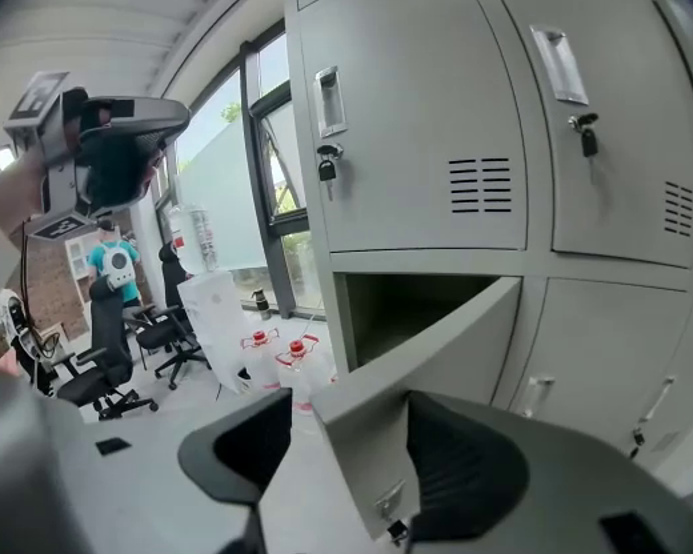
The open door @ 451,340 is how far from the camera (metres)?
I'd estimate 0.10 m.
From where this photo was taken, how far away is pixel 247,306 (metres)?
It's 1.72 m away.
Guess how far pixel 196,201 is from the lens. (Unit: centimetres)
Close to 184 cm.
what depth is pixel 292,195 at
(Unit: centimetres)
About 134 cm from the camera.
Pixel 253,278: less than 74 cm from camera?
no
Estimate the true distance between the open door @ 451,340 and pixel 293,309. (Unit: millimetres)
About 1501 mm, straight-line.
